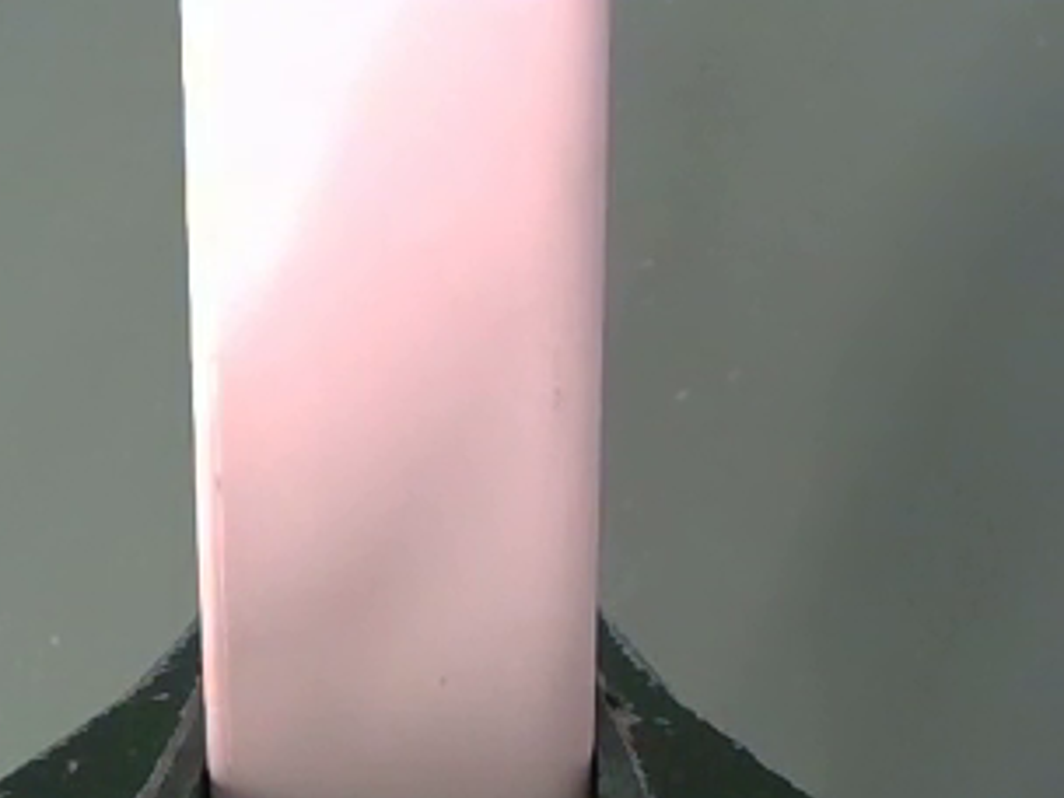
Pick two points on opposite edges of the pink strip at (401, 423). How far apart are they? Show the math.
Actual span ≈ 2.6 cm
Edges: (201, 423), (596, 423)
Apparent span = 596 - 201 = 395 px
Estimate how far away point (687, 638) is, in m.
0.251
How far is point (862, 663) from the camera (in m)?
0.238
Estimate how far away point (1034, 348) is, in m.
0.240
